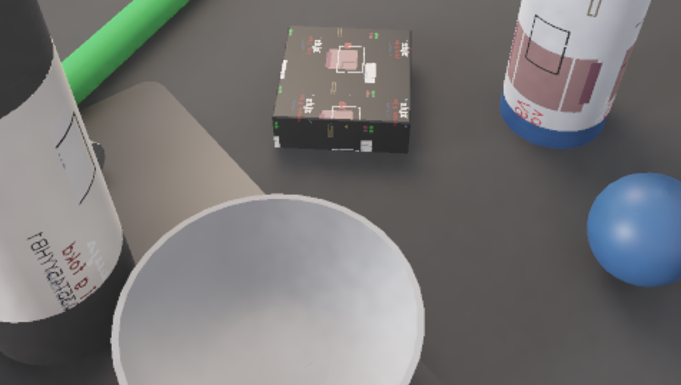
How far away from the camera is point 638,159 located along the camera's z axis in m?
0.44

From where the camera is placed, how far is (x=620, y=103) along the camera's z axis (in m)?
0.47

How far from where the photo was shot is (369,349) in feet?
1.13

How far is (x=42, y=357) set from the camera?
1.134 ft

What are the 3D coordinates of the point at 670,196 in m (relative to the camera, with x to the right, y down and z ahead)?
(0.155, 0.002, 0.344)

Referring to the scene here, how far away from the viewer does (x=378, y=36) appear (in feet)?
1.54

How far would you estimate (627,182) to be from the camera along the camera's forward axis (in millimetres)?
358

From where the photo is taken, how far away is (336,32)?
472 mm

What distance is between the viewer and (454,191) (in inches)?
16.56

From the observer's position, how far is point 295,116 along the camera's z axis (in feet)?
1.39

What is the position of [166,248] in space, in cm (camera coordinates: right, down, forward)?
(-8.1, 2.6, 34.7)
